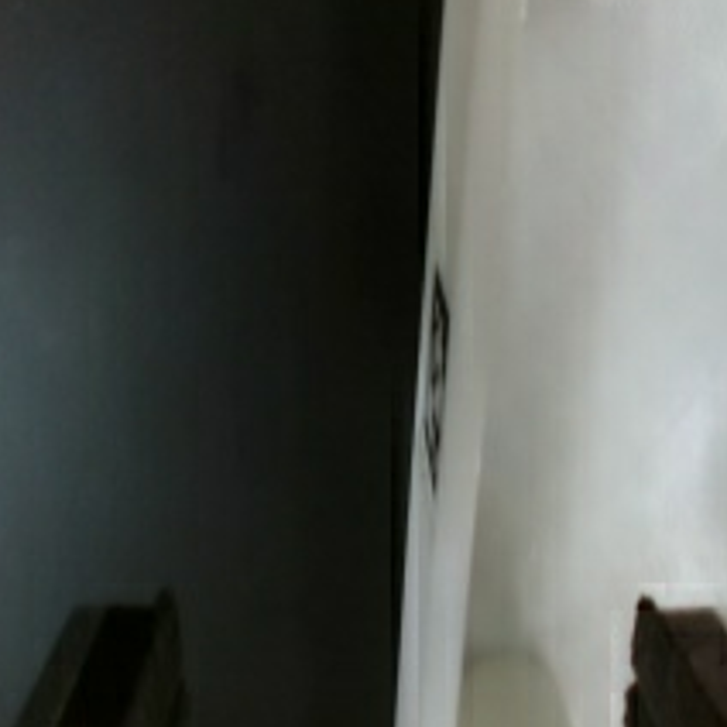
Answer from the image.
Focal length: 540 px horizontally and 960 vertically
From the camera, how far is pixel (12, 660)?
13 cm
Camera-wise, pixel (368, 642) or pixel (8, 32), which is closer?
pixel (8, 32)
What's the distance to pixel (320, 53) from the camera position?
10 cm
Tell me the distance from the camera to pixel (649, 570).
13 cm
